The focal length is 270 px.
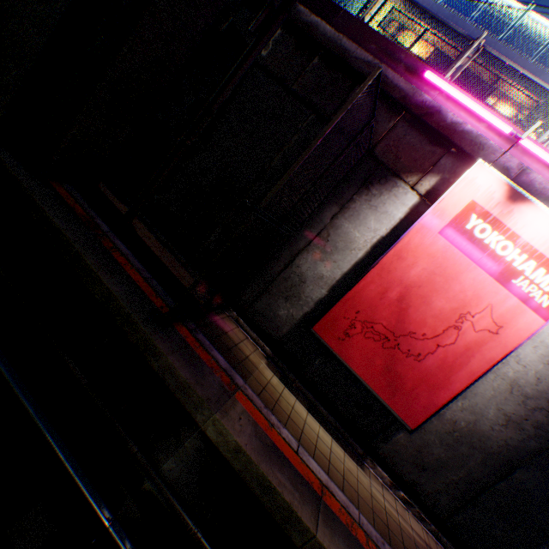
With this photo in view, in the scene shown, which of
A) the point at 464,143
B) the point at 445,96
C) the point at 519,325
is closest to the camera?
the point at 519,325

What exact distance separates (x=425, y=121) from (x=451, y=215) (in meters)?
2.07

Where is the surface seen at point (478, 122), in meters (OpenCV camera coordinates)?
(4.23, -3.16, 5.70)

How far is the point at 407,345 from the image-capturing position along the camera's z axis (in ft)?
17.0

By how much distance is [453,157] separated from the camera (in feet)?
18.1

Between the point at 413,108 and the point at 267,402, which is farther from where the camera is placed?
the point at 413,108

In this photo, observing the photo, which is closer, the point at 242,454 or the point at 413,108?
the point at 242,454

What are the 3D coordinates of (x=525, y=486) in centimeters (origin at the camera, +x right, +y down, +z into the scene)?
(481, 407, 527)

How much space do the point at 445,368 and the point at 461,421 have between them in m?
1.50

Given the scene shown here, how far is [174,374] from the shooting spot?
4121mm

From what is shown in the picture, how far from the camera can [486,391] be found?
542 centimetres

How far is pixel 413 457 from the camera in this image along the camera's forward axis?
578 cm

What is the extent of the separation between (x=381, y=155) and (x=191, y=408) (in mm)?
6005

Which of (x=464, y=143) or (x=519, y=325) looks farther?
(x=464, y=143)

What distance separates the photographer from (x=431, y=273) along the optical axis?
16.6 feet

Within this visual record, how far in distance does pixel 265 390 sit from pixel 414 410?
2.83m

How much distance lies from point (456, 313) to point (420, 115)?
3.96 metres

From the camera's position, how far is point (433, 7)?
1766 cm

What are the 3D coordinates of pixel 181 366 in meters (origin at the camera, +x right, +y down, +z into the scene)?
(-1.42, 1.41, 4.18)

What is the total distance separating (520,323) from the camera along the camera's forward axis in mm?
4707

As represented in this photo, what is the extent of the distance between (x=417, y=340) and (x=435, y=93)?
5.26m

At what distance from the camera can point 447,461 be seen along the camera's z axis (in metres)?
5.62

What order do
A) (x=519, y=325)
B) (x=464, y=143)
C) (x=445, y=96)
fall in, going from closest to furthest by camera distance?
(x=519, y=325) → (x=464, y=143) → (x=445, y=96)
